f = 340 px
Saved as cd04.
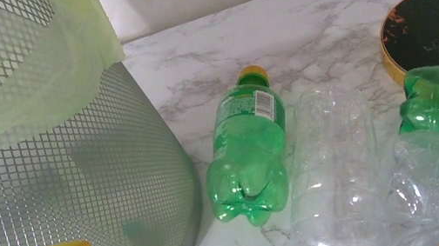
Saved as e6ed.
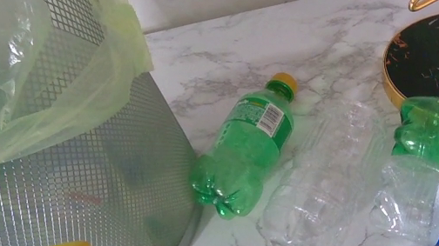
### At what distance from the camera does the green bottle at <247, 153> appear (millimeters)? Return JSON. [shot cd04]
{"result_mm": 257}

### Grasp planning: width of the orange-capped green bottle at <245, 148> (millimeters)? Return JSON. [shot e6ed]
{"result_mm": 60}

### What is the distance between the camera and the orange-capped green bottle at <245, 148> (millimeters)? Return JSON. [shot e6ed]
{"result_mm": 292}

